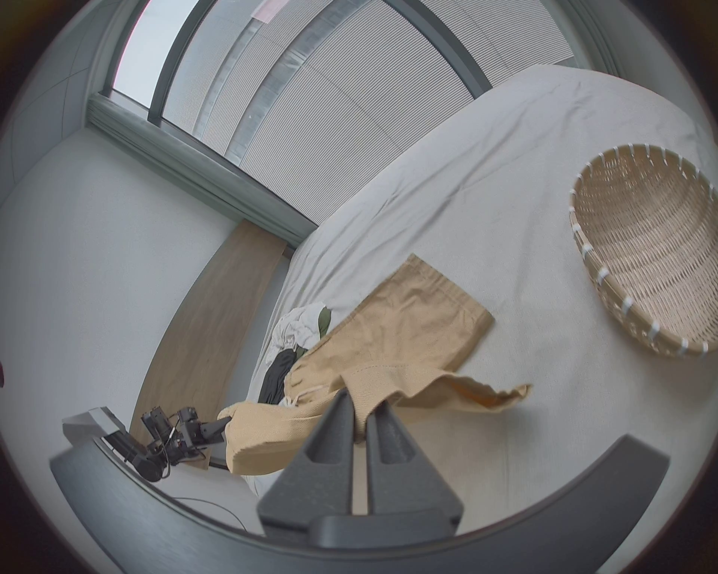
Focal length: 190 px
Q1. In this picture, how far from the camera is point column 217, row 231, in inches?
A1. 45.9 inches

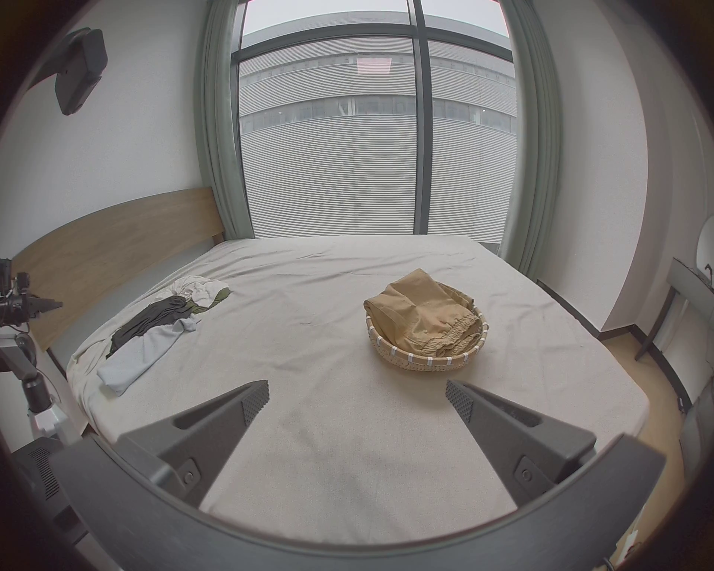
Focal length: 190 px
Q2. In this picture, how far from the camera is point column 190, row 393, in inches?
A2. 12.0 inches

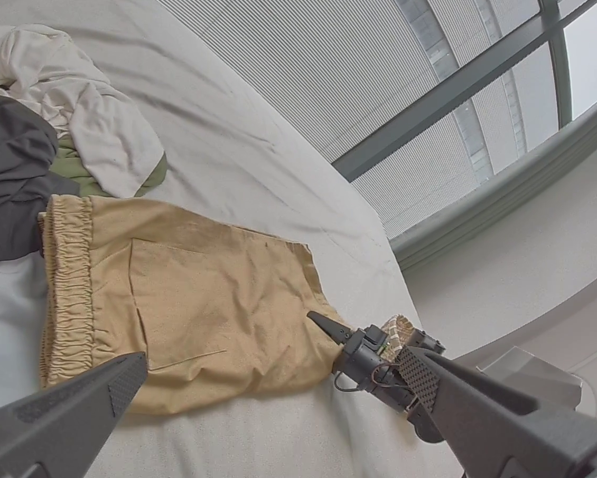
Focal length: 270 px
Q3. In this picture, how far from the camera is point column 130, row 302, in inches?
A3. 7.9 inches

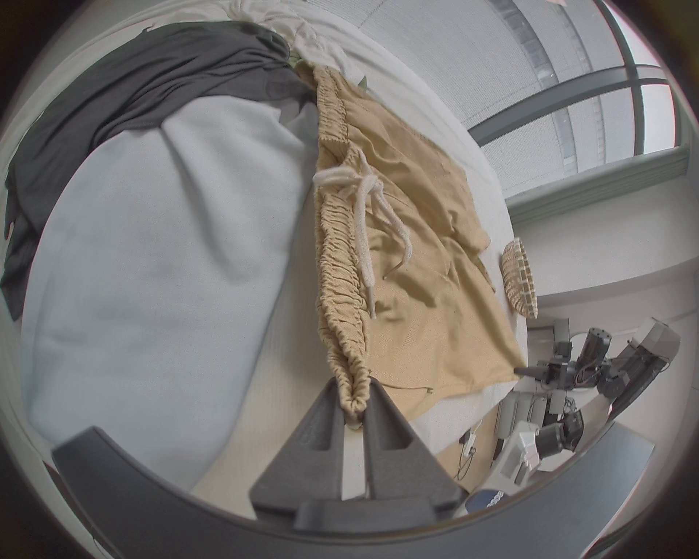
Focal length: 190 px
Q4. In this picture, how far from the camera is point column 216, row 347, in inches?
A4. 3.5 inches

